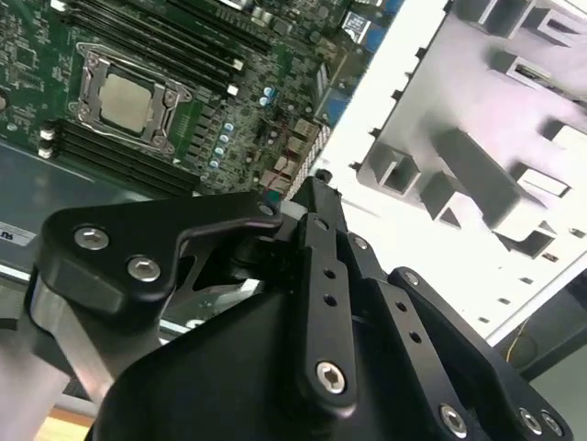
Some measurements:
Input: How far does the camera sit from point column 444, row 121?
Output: 34.2 cm
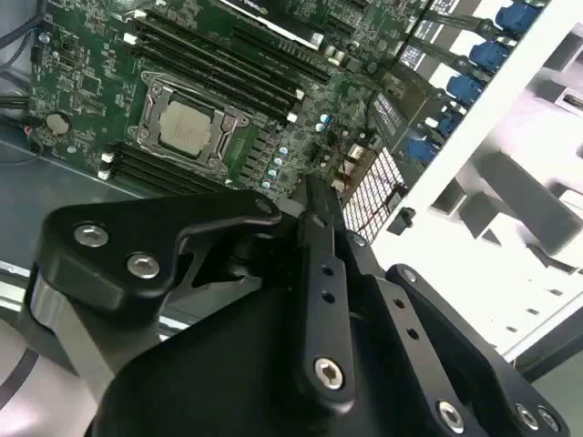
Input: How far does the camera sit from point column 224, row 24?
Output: 29.6 cm
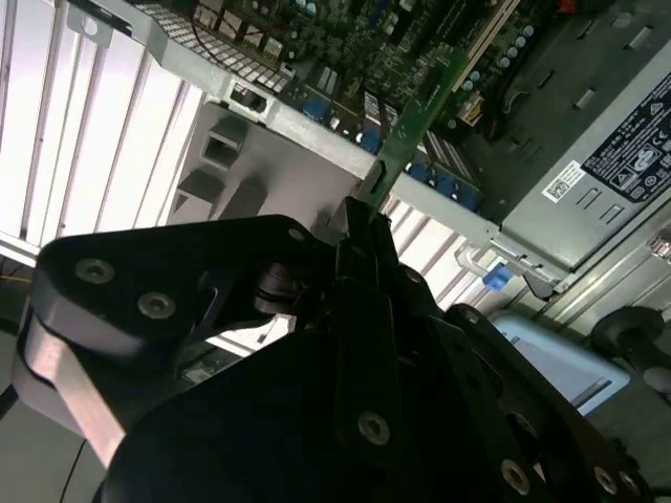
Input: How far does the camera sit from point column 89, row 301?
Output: 6.8 cm
